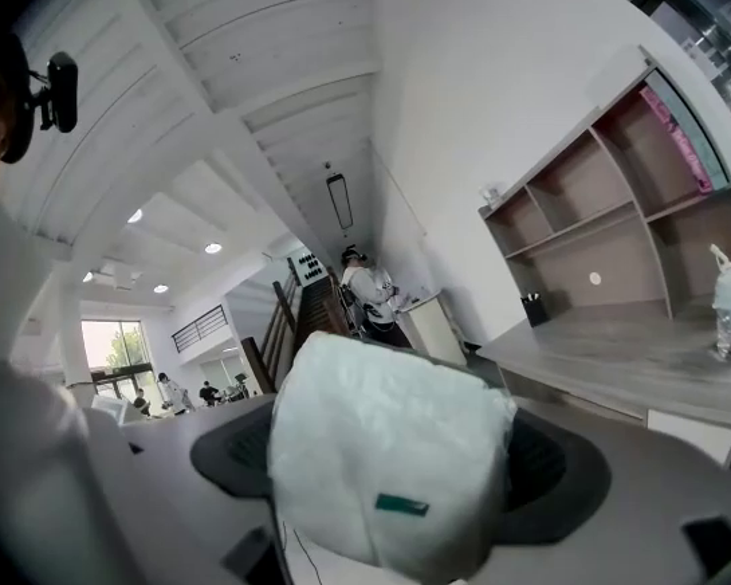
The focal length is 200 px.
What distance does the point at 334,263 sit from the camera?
5500mm

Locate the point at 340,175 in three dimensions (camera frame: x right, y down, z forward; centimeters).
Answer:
(-28.9, -125.3, 201.4)

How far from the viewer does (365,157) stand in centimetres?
232.5

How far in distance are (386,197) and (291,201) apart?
1.24 meters

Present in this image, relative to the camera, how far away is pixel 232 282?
6961 mm

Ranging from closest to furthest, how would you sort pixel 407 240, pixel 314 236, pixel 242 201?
1. pixel 407 240
2. pixel 314 236
3. pixel 242 201

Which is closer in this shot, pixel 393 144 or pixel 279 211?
pixel 393 144

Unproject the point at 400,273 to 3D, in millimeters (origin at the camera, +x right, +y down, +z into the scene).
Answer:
(650, -368, 3746)

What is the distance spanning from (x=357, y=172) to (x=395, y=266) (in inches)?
74.78

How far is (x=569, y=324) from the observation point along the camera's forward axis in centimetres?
55.6

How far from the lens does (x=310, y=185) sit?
244.4 centimetres

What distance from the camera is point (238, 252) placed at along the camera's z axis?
23.988ft

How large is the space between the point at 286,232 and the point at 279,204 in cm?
598.9

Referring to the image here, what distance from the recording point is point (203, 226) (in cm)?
541.1

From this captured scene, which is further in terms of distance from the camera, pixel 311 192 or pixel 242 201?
pixel 242 201

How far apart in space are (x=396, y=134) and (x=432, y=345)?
189.4 cm

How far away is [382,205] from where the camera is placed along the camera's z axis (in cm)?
288.2

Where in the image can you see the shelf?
(600, 218)
